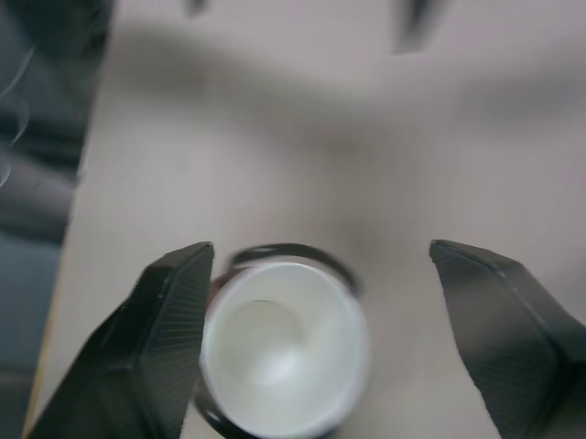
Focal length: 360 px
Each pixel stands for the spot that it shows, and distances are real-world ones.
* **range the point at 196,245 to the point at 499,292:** 8 cm
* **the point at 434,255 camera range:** 10 cm
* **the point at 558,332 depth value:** 6 cm
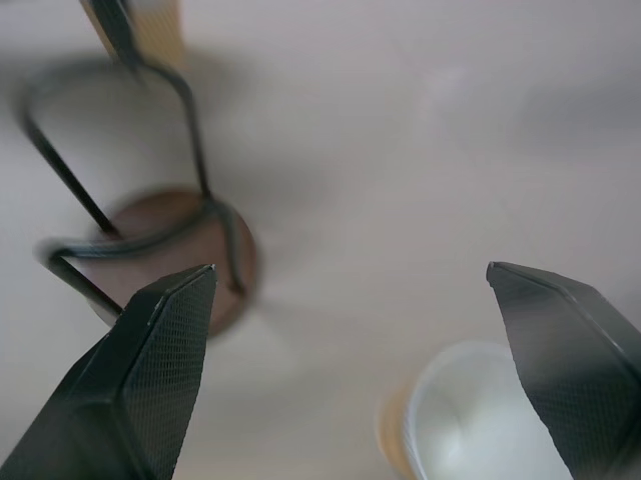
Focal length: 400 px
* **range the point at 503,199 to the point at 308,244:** 16 cm
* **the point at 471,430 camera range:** 23 cm
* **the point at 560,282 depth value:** 8 cm
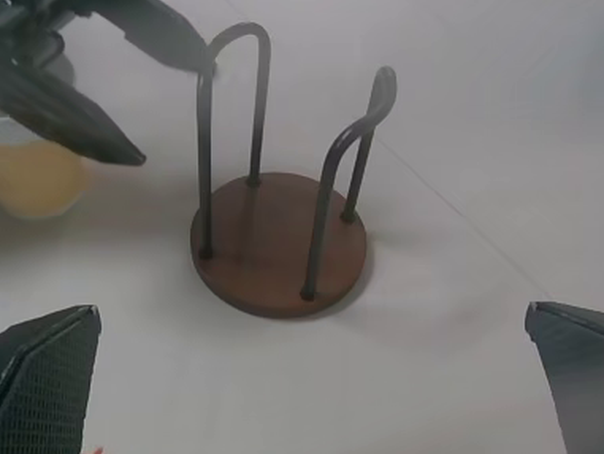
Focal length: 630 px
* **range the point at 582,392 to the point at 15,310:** 30 cm
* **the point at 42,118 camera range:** 25 cm
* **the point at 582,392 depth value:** 9 cm
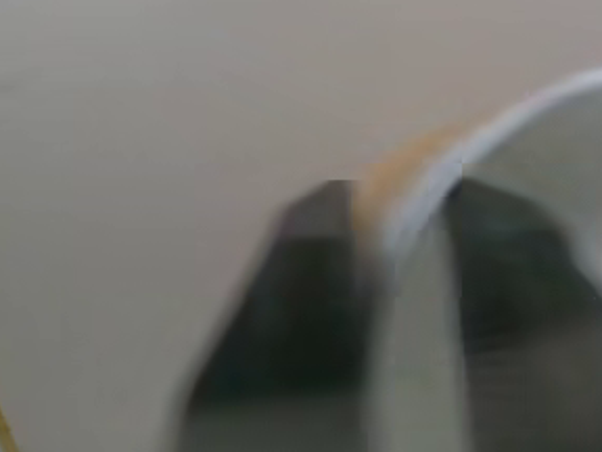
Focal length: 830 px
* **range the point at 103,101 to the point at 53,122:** 1 cm
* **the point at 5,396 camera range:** 17 cm
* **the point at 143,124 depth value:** 17 cm
